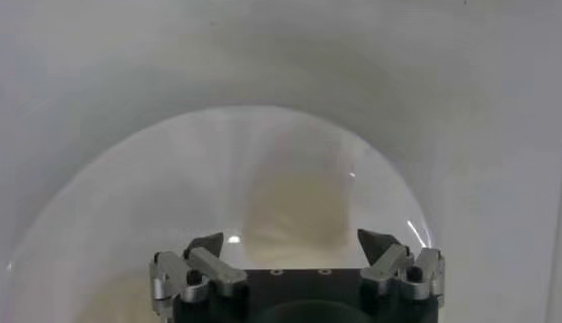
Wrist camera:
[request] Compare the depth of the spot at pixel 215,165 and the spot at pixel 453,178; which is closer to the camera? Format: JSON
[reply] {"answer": "spot at pixel 215,165"}
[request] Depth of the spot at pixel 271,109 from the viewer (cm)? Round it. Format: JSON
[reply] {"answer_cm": 25}
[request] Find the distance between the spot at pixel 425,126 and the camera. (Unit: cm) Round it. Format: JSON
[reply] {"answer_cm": 30}
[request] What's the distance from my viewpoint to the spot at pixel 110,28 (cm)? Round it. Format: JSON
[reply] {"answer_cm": 22}
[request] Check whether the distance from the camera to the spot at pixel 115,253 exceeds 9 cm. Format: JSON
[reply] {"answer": true}
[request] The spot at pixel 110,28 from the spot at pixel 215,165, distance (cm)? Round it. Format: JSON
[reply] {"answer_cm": 11}
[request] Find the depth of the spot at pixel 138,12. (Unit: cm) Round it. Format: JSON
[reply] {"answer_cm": 22}
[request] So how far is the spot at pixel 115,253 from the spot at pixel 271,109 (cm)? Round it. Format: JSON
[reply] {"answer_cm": 14}
